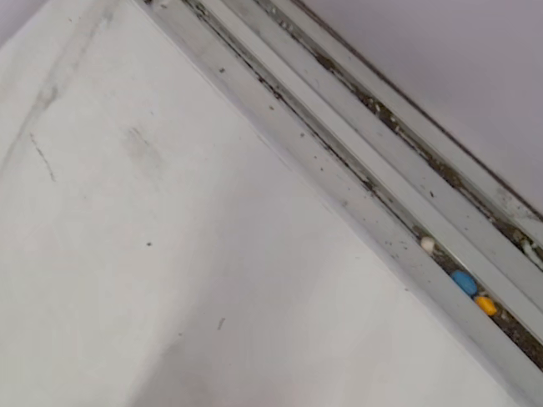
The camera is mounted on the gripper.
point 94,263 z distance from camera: 0.30 m.
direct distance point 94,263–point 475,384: 0.20 m.
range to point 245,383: 0.27 m.
